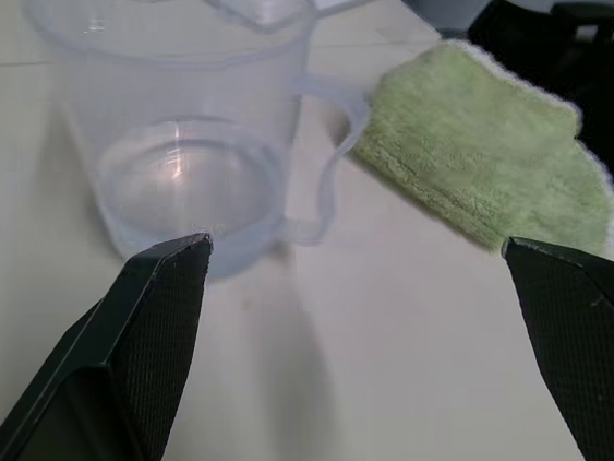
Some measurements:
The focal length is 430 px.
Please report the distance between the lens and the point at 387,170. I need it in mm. About 252 millimeters.
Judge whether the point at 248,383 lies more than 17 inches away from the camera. Nope.
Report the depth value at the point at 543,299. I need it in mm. About 87 millimeters.
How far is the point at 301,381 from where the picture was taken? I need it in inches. About 7.1 inches.
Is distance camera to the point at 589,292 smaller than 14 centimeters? Yep.
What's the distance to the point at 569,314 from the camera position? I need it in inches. About 3.1 inches.
